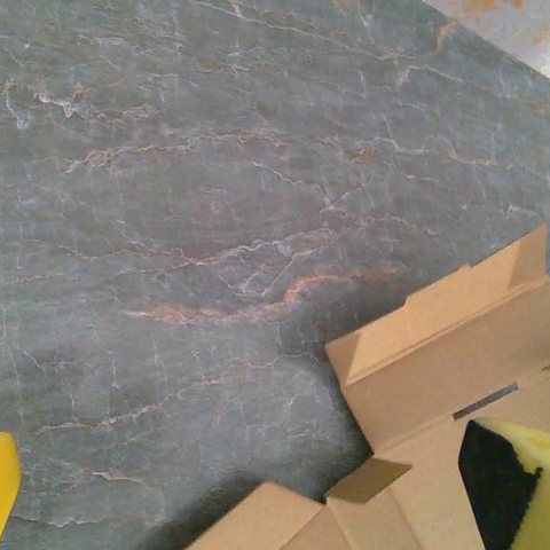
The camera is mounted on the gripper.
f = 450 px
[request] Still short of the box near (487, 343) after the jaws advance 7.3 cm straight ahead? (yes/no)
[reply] Yes
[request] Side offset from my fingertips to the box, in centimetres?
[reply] Right by 13.7 cm
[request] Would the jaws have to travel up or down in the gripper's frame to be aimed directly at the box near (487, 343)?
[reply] Down
